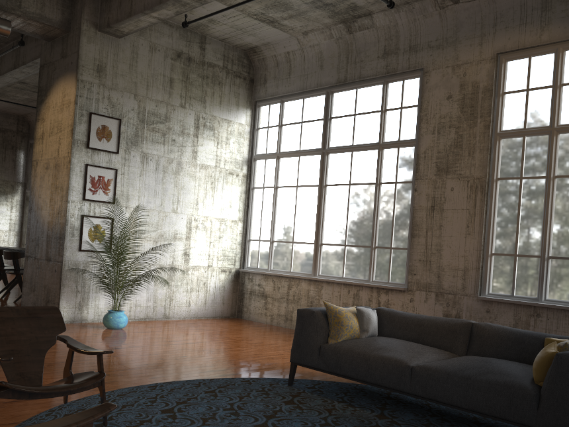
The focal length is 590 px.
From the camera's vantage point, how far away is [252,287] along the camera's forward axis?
11360 mm

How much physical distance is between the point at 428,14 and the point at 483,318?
15.0 ft

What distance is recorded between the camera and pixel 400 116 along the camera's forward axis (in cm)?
945

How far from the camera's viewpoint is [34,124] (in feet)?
63.9

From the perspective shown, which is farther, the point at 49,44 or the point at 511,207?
the point at 49,44

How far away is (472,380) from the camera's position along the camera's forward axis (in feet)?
15.2

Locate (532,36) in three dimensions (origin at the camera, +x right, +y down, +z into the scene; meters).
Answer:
(3.28, -2.35, 8.06)

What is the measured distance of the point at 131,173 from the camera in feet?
32.5

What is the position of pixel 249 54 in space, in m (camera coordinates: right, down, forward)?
(-0.71, -3.13, 11.77)

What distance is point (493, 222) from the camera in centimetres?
820

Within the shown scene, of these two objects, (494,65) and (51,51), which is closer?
(494,65)

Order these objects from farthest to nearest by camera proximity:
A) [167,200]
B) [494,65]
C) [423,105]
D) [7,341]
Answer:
1. [167,200]
2. [423,105]
3. [494,65]
4. [7,341]

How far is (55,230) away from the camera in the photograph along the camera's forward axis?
30.5 ft

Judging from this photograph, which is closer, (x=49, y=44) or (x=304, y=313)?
(x=304, y=313)

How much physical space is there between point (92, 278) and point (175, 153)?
8.79 ft

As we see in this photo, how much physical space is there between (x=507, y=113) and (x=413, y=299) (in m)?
2.94

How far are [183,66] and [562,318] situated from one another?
290 inches

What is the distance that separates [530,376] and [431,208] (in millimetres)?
4476

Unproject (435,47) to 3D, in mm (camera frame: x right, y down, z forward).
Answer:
(2261, -2493, 9076)

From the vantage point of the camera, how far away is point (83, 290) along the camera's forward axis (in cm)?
926

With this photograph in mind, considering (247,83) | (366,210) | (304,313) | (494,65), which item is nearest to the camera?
(304,313)

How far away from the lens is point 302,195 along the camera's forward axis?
1076 cm

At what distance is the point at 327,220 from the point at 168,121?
3.32 meters
